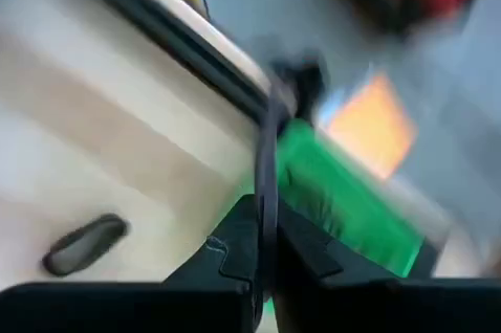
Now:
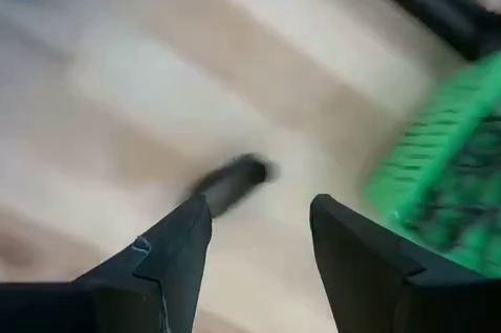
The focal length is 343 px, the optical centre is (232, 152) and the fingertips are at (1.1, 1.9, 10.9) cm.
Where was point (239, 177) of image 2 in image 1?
[101, 232]
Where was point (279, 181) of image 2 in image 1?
[133, 236]
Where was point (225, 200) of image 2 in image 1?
[85, 254]
